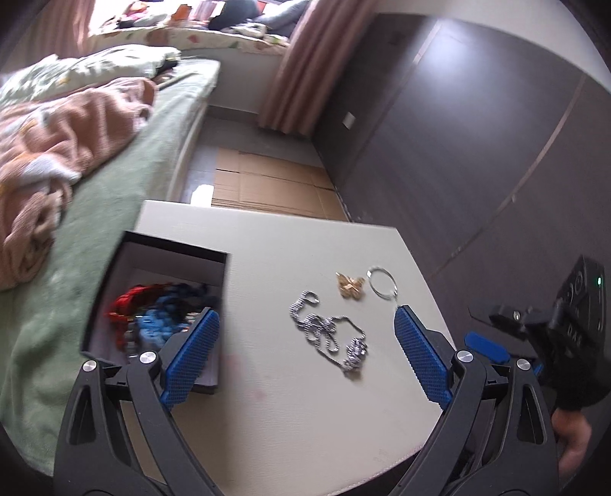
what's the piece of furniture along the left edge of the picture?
It's a bed with a green cover and a crumpled blanket on it.
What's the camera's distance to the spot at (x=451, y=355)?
about 7.2 centimetres
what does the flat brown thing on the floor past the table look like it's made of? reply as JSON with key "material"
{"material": "cardboard"}
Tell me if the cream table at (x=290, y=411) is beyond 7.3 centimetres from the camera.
yes
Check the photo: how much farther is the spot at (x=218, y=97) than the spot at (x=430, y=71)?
about 65.5 centimetres
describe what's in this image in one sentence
A gripper with blue pads is over a pale table holding a dark-rimmed box and a few pieces of jewellery, with a bed to the left and a dark panelled surface to the right.
